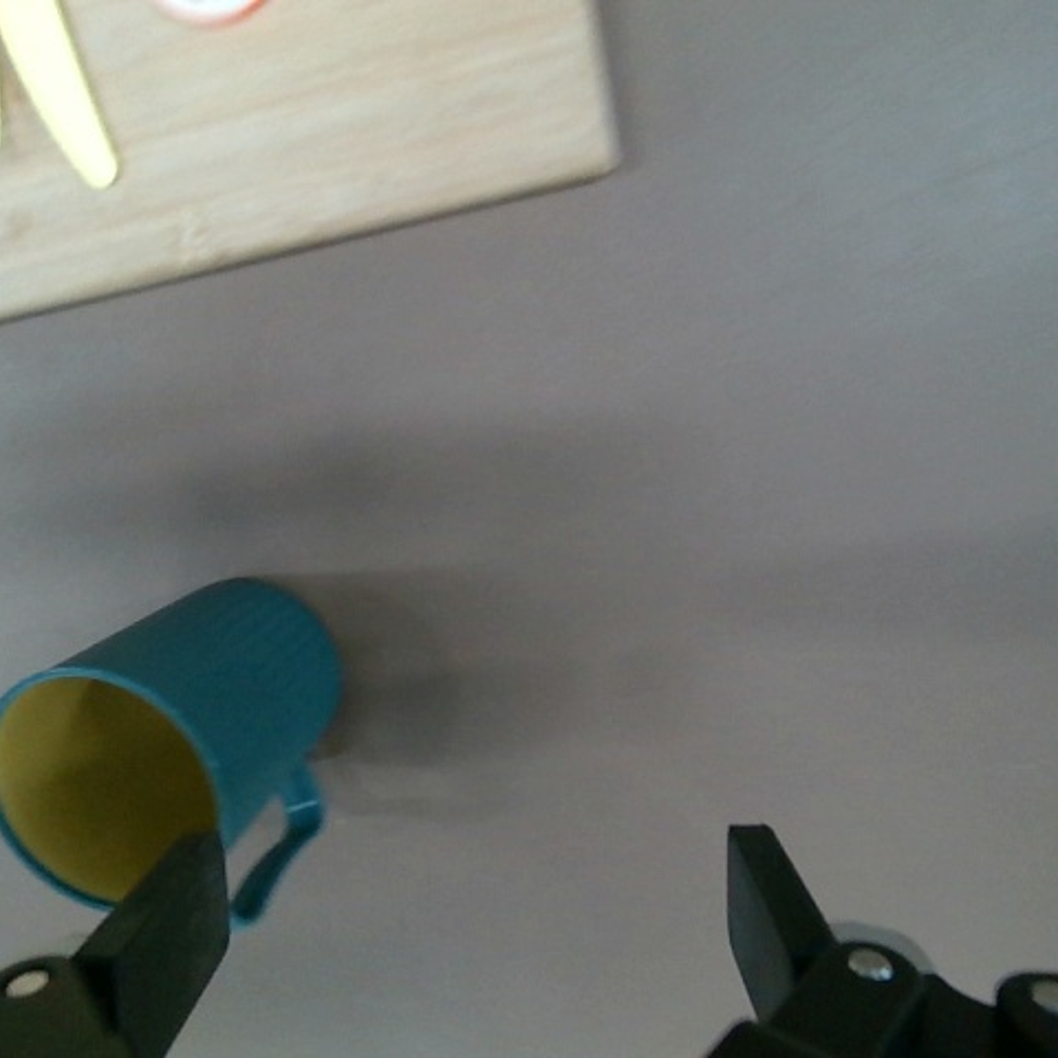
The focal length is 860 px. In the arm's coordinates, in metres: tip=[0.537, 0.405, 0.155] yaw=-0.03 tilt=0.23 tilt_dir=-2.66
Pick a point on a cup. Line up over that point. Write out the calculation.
Cup: pixel (155, 739)
Where the gripper would land: (584, 603)
Gap right in the picture ≈ -0.156 m
Gap up in the picture ≈ -0.050 m
Picture right, in the arm's axes = (cos(yaw), sin(yaw)) = (cos(-0.03), sin(-0.03)) = (1.000, -0.030)
Picture up, in the arm's axes = (-sin(yaw), cos(yaw)) = (0.030, 1.000)
Move = gap right × picture right + gap up × picture up = -0.156 × (1.000, -0.030) + (-0.050) × (0.030, 1.000) = (-0.158, -0.045) m
New position = tip + move = (0.537, 0.405) + (-0.158, -0.045) = (0.379, 0.360) m
Distance to move = √((-0.158)² + (-0.045)²) = 0.164 m
Lined up to begin with (within 0.02 m)? 0.164 ≥ 0.02, so no
